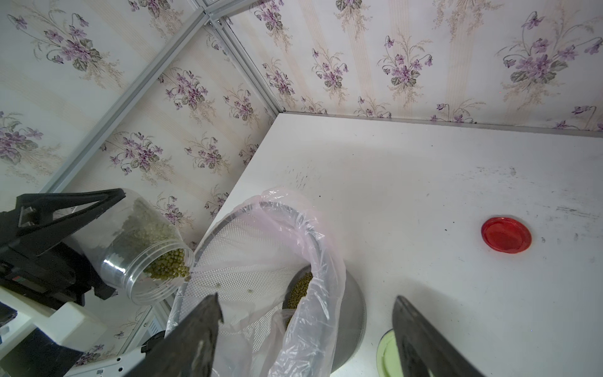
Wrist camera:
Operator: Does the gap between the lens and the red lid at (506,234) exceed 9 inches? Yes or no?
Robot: yes
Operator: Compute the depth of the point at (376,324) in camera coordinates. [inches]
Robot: 16.0 inches
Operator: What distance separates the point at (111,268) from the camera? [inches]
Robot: 7.9 inches
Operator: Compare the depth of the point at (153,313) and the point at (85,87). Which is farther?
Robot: the point at (153,313)
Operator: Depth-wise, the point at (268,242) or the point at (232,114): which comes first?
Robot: the point at (268,242)
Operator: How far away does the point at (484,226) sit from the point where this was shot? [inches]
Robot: 15.7 inches
